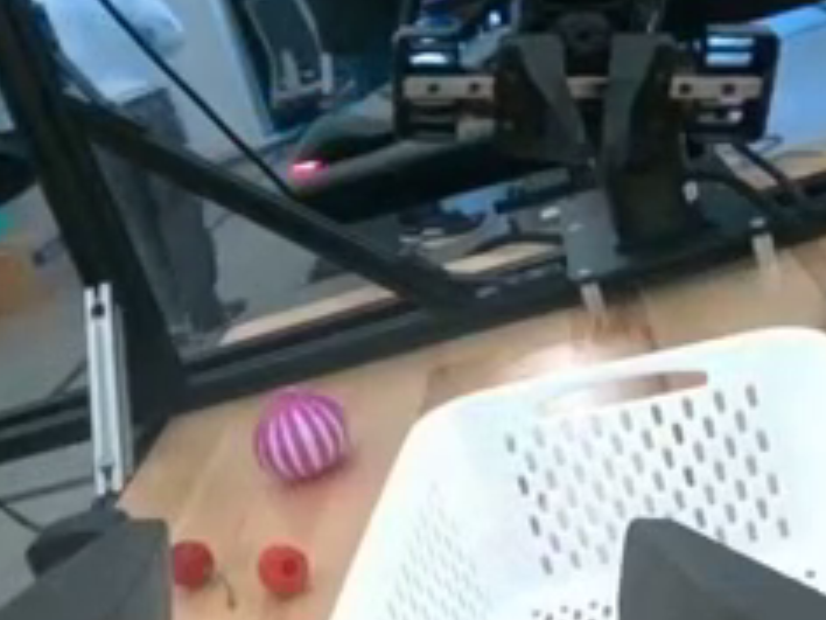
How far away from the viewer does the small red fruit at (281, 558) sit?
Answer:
about 521 millimeters
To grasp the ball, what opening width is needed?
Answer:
about 52 millimeters
